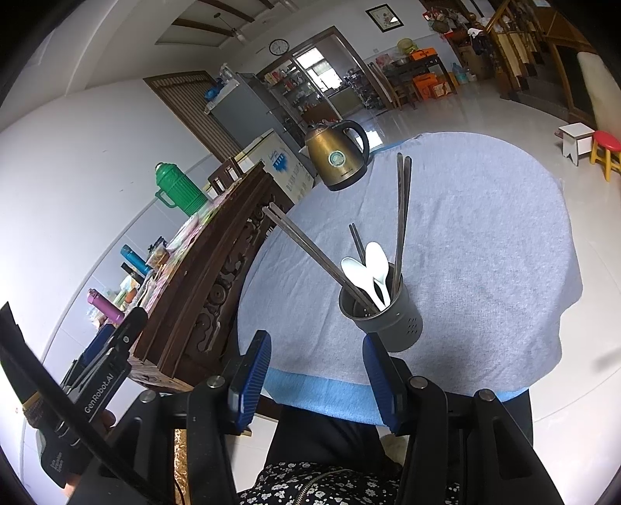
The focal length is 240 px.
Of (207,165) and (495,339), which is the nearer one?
(495,339)

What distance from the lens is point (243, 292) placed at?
69.3 cm

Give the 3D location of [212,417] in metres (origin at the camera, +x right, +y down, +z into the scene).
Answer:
(-0.032, 0.046, 0.061)

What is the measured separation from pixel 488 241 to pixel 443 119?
292.1 cm

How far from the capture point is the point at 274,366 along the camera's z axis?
16.45 inches

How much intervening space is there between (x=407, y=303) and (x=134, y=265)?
136.1 cm

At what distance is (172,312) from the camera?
511 mm

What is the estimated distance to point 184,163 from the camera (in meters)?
1.935

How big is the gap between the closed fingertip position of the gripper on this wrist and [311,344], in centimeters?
28.6

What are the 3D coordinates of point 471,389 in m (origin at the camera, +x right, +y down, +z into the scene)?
(0.181, 0.131, 0.203)

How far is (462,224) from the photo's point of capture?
36.0cm

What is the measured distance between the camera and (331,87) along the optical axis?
3.797 meters

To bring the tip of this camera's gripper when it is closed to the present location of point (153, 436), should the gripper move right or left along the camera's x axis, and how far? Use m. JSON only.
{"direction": "left", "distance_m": 0.052}

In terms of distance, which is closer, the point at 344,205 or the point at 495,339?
the point at 495,339

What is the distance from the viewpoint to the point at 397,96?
324.7 cm

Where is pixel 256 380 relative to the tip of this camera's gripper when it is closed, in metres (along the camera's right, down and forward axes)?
(-0.025, 0.009, -0.037)

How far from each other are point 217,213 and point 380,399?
0.778m

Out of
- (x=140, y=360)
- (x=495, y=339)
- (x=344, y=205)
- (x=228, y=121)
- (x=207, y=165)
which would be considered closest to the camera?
(x=495, y=339)

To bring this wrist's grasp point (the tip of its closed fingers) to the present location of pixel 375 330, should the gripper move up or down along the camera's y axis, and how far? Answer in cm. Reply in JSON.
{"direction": "down", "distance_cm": 2.8}

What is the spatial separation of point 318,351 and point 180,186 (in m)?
0.953

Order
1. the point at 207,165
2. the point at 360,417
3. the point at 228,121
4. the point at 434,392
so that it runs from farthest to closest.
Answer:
the point at 228,121, the point at 207,165, the point at 360,417, the point at 434,392

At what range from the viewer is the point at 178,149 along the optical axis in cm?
190.3

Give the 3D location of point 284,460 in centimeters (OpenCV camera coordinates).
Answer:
(-4.8, 31.7, 31.3)

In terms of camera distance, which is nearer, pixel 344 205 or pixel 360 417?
pixel 360 417

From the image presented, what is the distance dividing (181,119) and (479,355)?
3.142m

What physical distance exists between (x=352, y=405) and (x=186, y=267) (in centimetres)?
53.2

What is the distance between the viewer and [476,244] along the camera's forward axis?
317 millimetres
